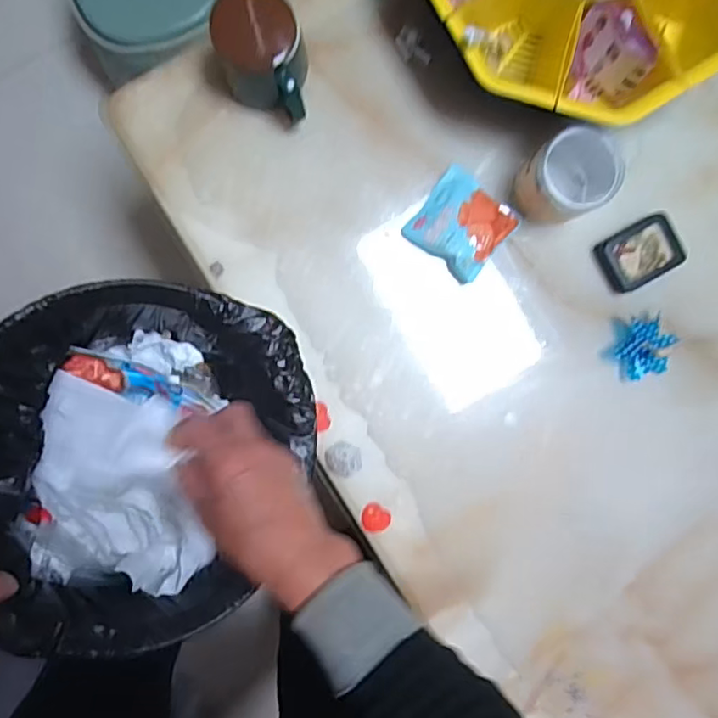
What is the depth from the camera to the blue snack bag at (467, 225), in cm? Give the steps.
Edges: (473, 175), (416, 247)
True span parallel to the image plane ≈ 10.2 cm
Span in pixels = √((473 − 416)² + (247 − 175)²) = 92 px
Focal length ≈ 600 px
Depth = focal length × true span / span in pixels = 600 × 10.2 / 92 = 66.5 cm
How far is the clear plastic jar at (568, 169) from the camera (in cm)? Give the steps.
Edges: (516, 208), (618, 149)
True span parallel to the image plane ≈ 12.6 cm
Span in pixels = √((618 − 516)² + (208 − 149)²) = 118 px
Depth = focal length × true span / span in pixels = 600 × 12.6 / 118 = 64.1 cm
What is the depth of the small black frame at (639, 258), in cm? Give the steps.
Edges: (602, 274), (676, 234)
True span parallel to the image plane ≈ 9.5 cm
Span in pixels = √((676 − 602)² + (274 − 234)²) = 84 px
Depth = focal length × true span / span in pixels = 600 × 9.5 / 84 = 67.9 cm
